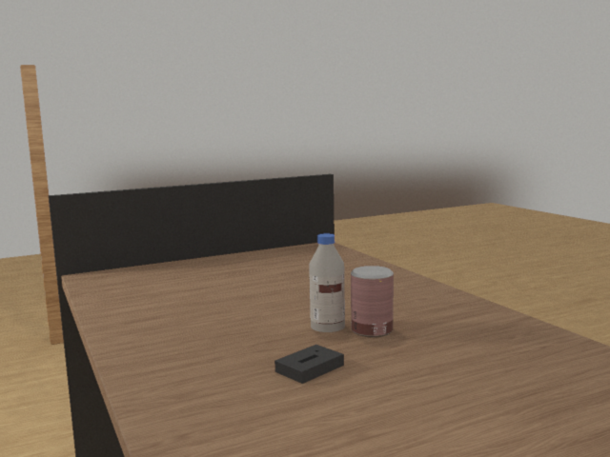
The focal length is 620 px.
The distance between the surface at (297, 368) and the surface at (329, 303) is 21 cm.
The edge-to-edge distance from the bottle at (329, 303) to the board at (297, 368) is 10 cm.
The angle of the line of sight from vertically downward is 79°.
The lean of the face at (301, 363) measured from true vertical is 86°.
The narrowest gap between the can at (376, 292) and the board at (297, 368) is 11 cm.
